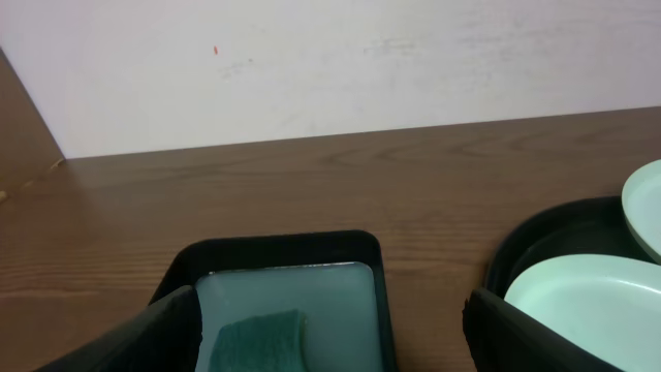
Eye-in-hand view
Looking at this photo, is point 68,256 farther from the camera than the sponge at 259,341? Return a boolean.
True

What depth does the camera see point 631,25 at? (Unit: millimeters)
510

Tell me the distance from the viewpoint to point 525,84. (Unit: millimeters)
559

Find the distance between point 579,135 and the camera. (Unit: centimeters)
51.6

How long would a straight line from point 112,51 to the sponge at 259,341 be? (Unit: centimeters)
54.4

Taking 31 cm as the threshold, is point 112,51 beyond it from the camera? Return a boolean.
True

